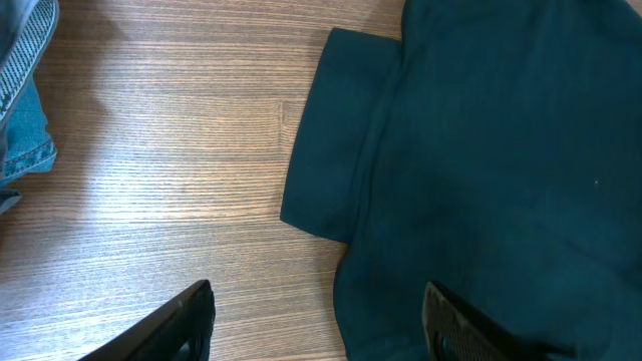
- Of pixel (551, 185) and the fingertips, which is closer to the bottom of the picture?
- The fingertips
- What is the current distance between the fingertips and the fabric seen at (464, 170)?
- Roughly 10.4 in
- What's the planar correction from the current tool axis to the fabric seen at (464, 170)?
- 5.5 in to the right, 2.3 in down
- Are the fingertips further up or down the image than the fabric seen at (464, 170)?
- Down
